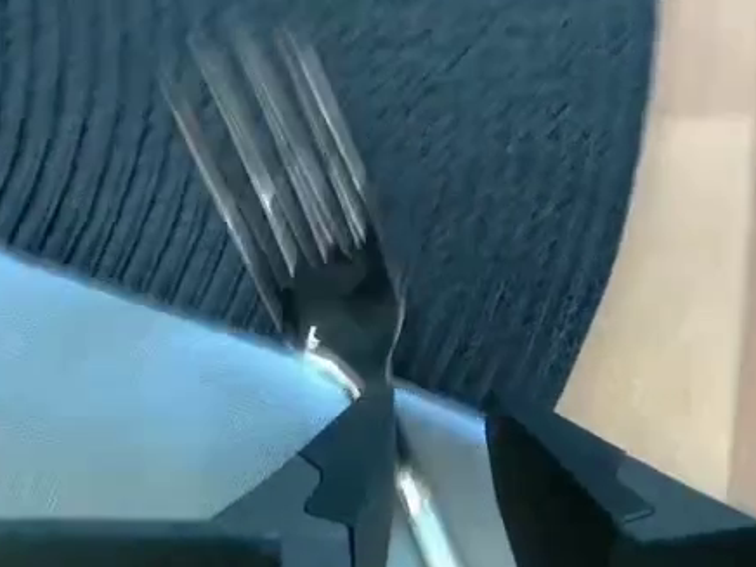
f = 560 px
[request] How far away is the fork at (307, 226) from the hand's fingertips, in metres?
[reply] Around 0.046 m, I'd say.
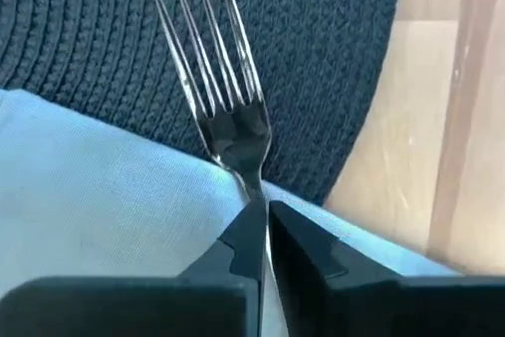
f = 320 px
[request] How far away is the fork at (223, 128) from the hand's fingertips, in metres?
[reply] Around 0.034 m, I'd say.
